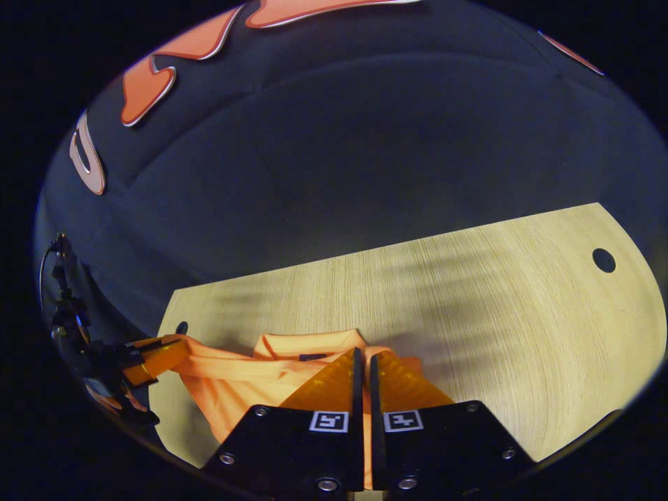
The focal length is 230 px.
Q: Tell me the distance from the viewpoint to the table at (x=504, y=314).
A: ~19.2 centimeters.
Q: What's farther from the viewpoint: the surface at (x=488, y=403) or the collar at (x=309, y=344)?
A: The collar at (x=309, y=344).
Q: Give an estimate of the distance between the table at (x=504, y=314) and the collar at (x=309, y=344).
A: ~24.6 centimeters.
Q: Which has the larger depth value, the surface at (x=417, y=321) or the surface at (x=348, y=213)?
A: The surface at (x=348, y=213).
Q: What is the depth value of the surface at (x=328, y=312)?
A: ~29.3 centimeters.
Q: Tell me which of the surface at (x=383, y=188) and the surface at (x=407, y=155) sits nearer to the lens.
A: The surface at (x=407, y=155).
